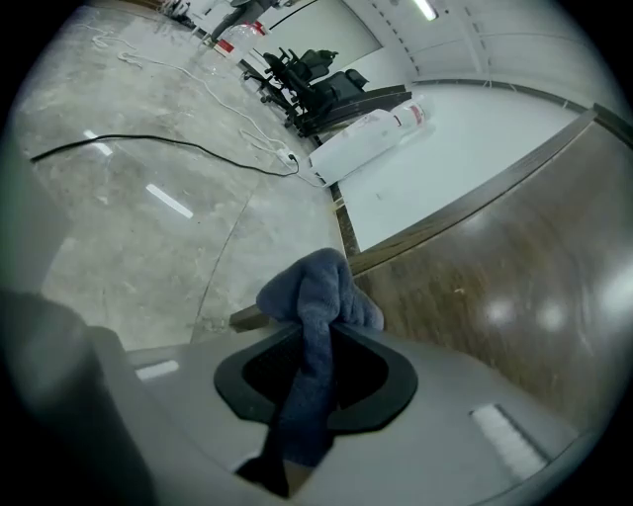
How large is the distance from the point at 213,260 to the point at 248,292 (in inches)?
3.85

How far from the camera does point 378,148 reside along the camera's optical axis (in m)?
1.094

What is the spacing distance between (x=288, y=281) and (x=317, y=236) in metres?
0.584

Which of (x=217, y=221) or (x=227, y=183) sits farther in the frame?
(x=227, y=183)

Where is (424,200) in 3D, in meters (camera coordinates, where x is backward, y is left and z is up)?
(-0.683, -0.578, 0.267)

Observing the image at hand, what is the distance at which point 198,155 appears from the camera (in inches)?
12.17

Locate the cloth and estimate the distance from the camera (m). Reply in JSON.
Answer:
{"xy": [315, 325], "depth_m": 0.091}

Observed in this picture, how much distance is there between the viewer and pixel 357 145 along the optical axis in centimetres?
107.2

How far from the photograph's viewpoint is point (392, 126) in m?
0.938

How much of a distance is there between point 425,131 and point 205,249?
5.645 feet

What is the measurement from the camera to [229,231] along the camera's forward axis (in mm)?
318

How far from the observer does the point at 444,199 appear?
0.606 meters

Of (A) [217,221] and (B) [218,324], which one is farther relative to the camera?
(A) [217,221]

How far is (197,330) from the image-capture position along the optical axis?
0.178 meters

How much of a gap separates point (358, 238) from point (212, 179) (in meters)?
0.759

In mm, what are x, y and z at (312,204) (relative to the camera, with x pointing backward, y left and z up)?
(-820, 37, 257)

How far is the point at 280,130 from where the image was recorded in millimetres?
1034
